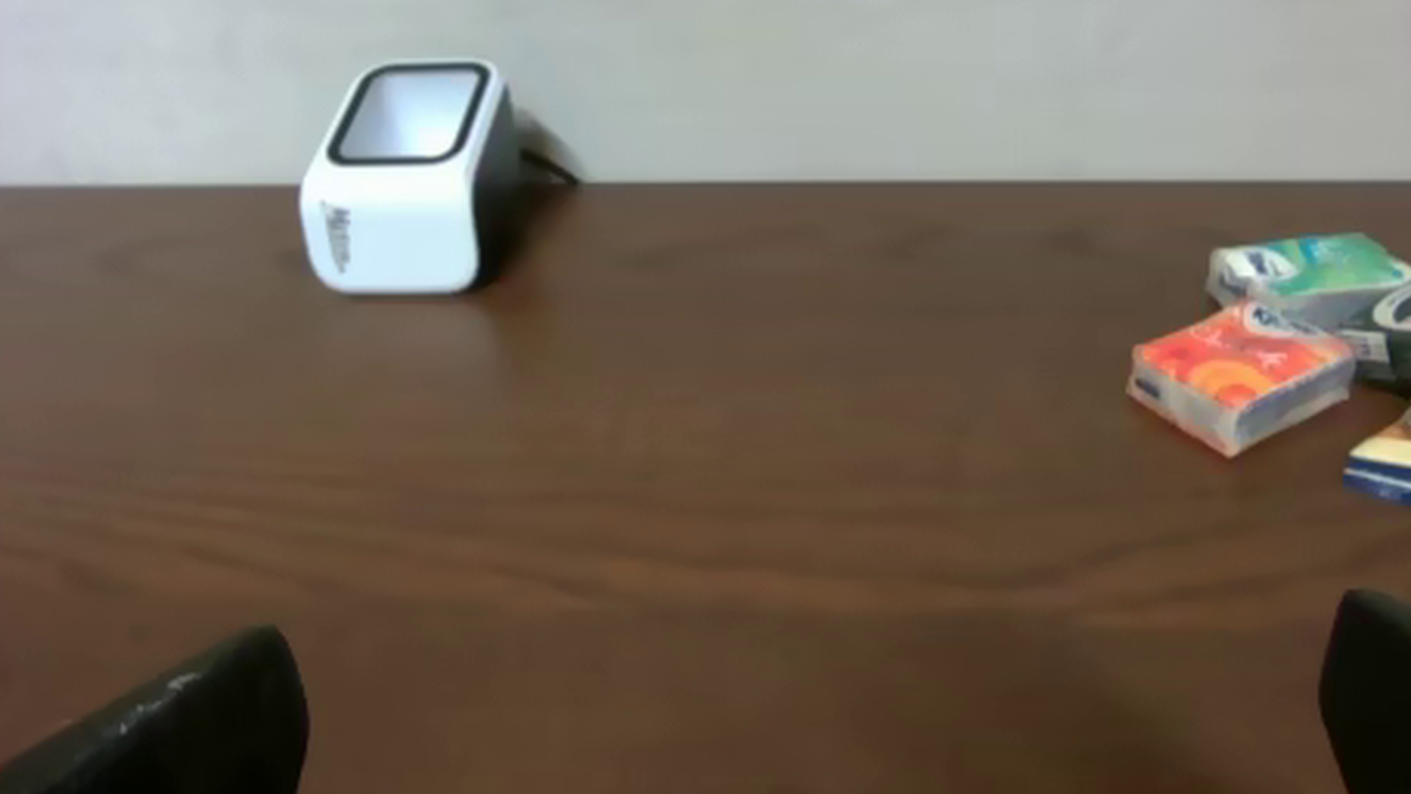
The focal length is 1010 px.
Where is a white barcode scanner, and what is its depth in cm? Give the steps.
Pixel: (413, 172)
Edges: (305, 176), (519, 176)
Apparent size = 519 − 305 = 214 px
Real size ≈ 10.7 cm
Depth = focal length × real size / apparent size = 1010 × 10.7 / 214 = 50.5 cm
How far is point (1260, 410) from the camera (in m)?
0.371
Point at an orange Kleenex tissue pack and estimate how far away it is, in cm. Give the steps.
Pixel: (1248, 370)
Edges: (1159, 412), (1333, 337)
Apparent size = √((1333 − 1159)² + (412 − 337)²) = 189 px
Real size ≈ 7.5 cm
Depth = focal length × real size / apparent size = 1010 × 7.5 / 189 = 40.1 cm
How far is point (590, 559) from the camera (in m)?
0.348
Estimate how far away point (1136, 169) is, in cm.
60.2
